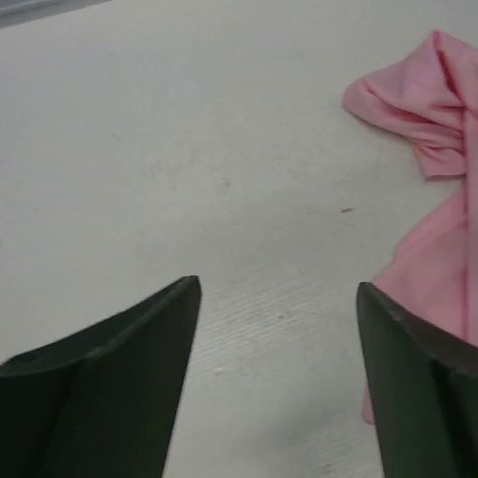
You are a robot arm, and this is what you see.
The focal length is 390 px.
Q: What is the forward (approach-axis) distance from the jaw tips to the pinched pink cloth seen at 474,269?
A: Approximately 5.4 inches.
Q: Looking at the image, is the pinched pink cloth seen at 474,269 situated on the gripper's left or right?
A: Right.
